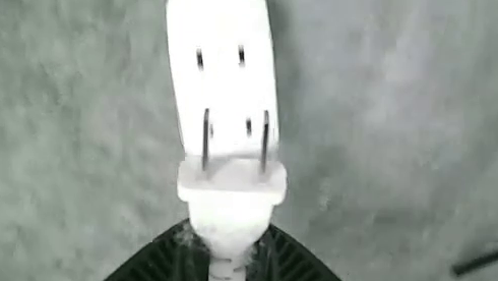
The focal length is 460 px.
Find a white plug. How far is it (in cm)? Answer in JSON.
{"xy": [231, 175], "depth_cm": 12.6}
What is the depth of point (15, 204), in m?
0.173
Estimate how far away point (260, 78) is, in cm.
13.4
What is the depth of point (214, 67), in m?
0.132
